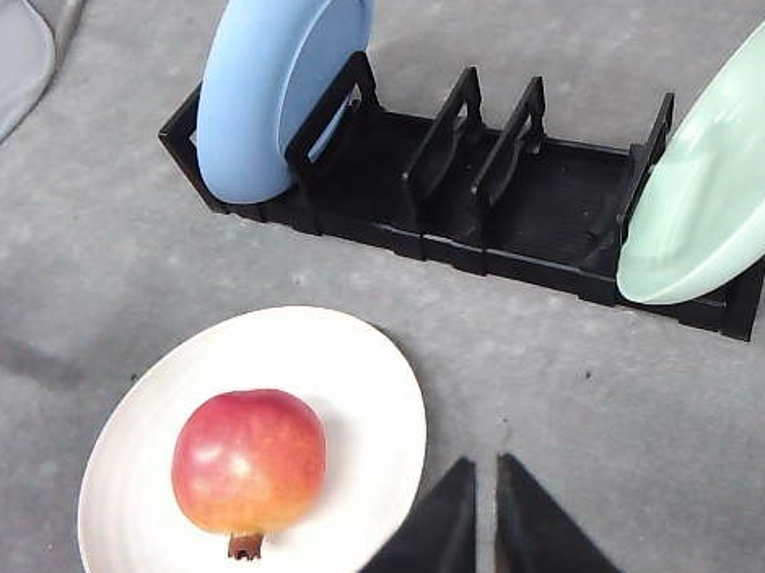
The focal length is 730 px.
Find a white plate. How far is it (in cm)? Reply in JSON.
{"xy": [357, 380], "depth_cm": 45.2}
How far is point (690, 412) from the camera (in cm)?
41.1
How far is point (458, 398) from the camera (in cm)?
44.2
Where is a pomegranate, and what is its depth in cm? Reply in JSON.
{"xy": [249, 459], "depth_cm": 35.6}
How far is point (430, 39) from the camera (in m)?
0.65
